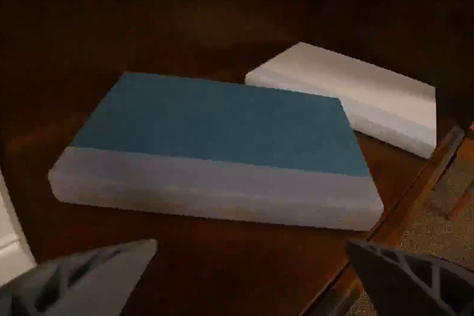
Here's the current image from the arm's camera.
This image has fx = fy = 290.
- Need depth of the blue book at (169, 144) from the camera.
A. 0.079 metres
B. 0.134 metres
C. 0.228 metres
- C. 0.228 metres
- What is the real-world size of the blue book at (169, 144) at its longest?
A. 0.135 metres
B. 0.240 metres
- B. 0.240 metres
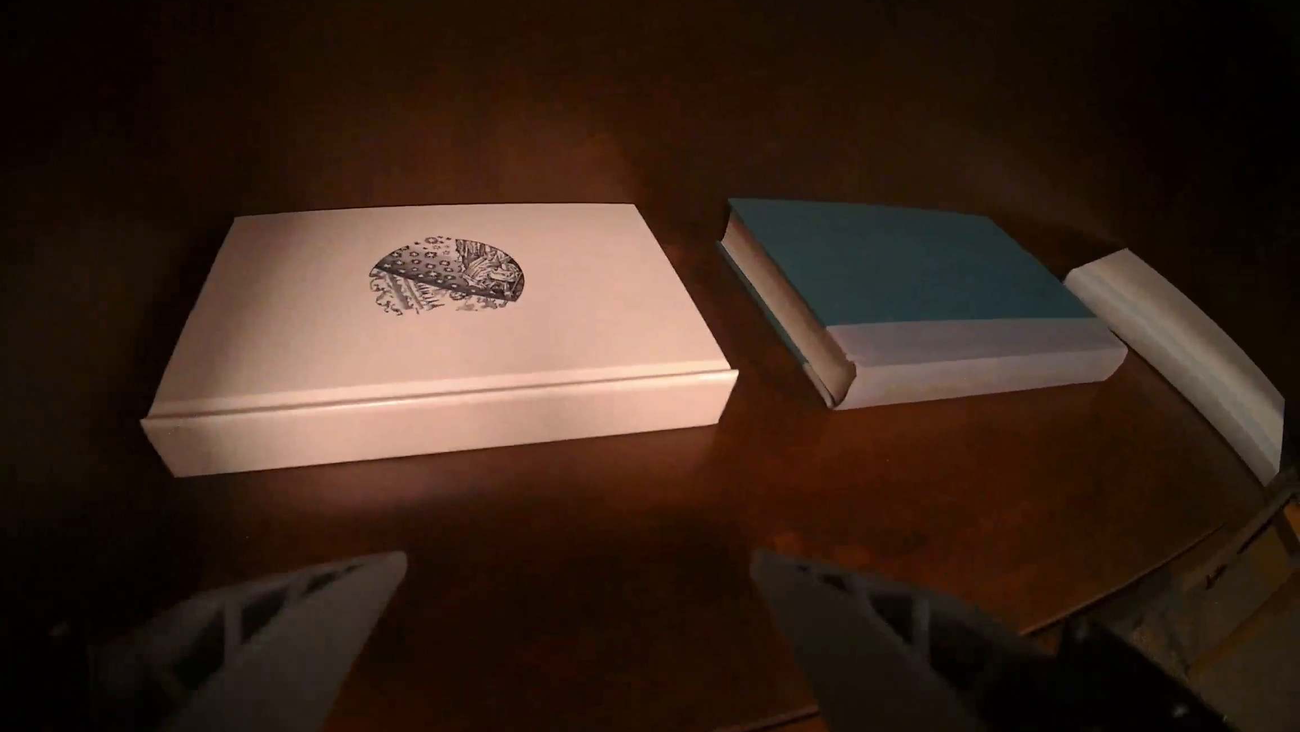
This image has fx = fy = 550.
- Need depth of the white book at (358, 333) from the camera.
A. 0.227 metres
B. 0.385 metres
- A. 0.227 metres
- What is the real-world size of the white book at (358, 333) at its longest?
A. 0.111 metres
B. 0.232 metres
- B. 0.232 metres
